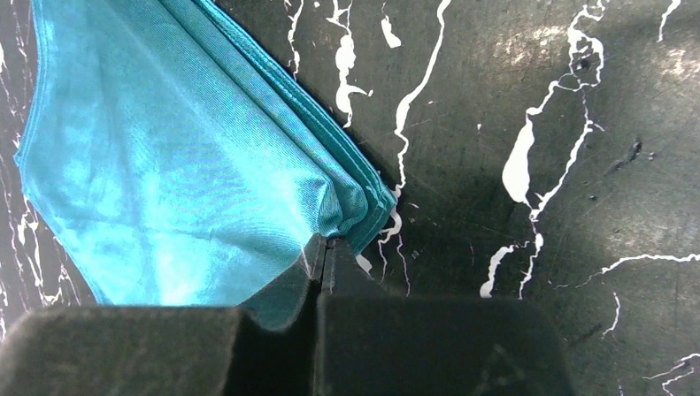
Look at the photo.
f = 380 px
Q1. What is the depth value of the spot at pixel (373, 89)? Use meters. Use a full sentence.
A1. The image puts the spot at pixel (373, 89) at a depth of 0.144 metres.

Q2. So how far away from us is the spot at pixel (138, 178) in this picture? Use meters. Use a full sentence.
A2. The spot at pixel (138, 178) is at a depth of 0.228 metres.

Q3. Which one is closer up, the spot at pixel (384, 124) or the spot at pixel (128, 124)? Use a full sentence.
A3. Between the spot at pixel (384, 124) and the spot at pixel (128, 124), the one that comes first in depth is the spot at pixel (384, 124).

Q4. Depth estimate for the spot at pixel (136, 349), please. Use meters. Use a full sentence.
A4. Measured from the camera, the spot at pixel (136, 349) is 0.031 metres away.

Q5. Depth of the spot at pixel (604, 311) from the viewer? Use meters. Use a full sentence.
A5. The depth of the spot at pixel (604, 311) is 0.124 metres.

